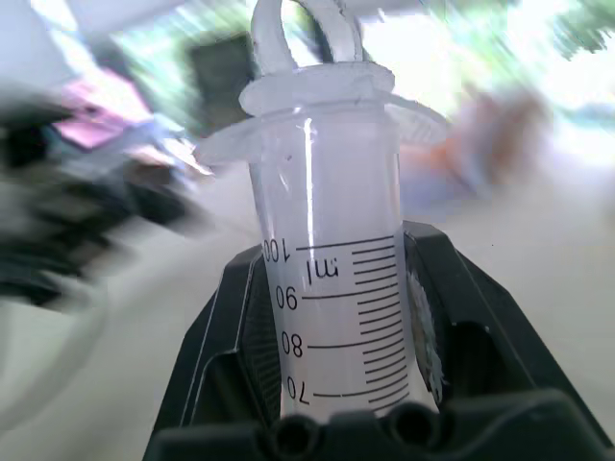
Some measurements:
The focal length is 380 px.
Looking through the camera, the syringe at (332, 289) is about 7.7 centimetres away.
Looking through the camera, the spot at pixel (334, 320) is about 7.7 centimetres away.
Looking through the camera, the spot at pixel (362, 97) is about 7.7 centimetres away.
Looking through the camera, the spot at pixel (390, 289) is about 8.0 centimetres away.
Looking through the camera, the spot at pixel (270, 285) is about 8.3 centimetres away.
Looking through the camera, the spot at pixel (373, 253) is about 7.8 centimetres away.
